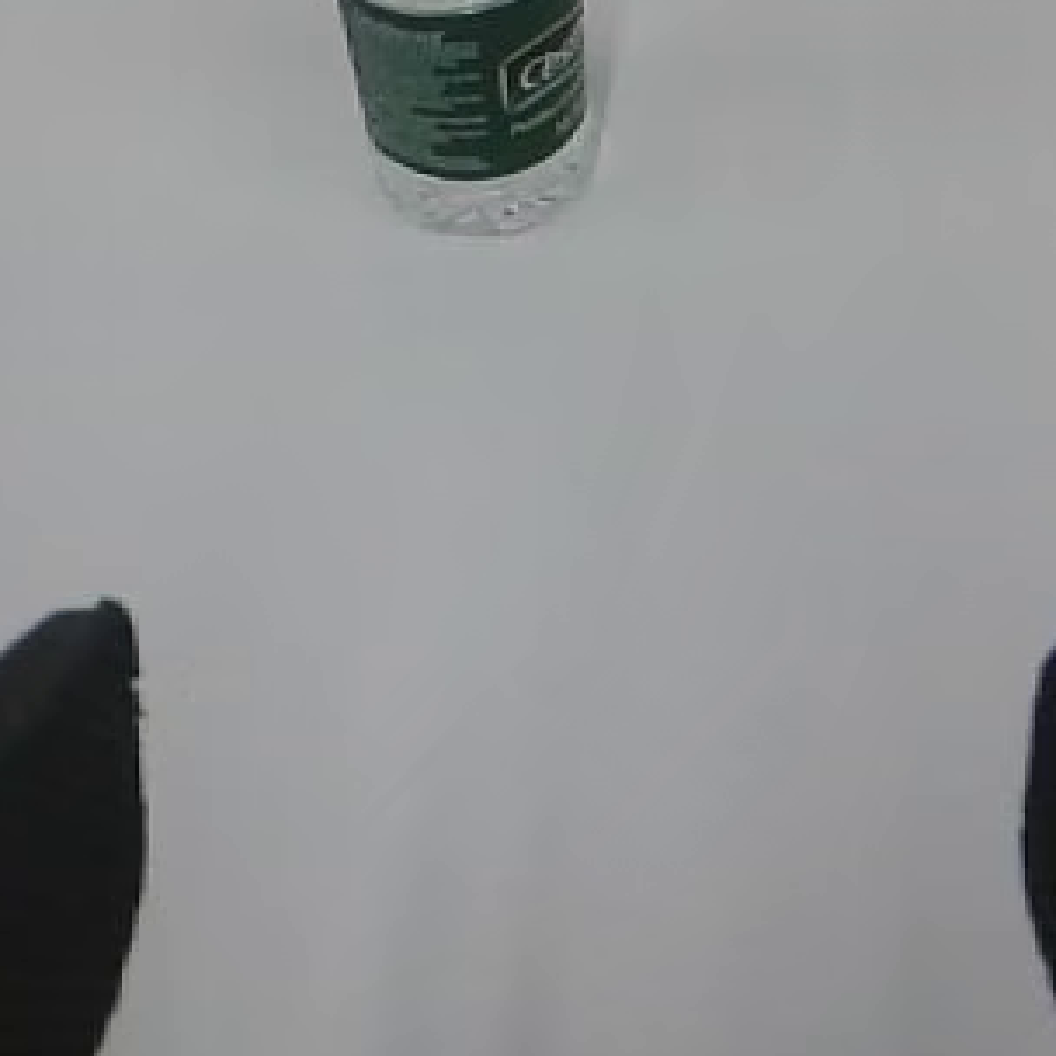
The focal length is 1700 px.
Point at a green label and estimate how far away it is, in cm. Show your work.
Location: (470, 99)
Edge pixels: (363, 96), (583, 44)
Apparent size = √((583 − 363)² + (96 − 44)²) = 226 px
Physical size ≈ 5.4 cm
Distance from the camera = focal length × physical size ÷ apparent size = 1700 × 5.4 ÷ 226 = 40.6 cm
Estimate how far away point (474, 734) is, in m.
0.357
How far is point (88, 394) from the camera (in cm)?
41.7
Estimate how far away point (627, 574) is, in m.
0.379
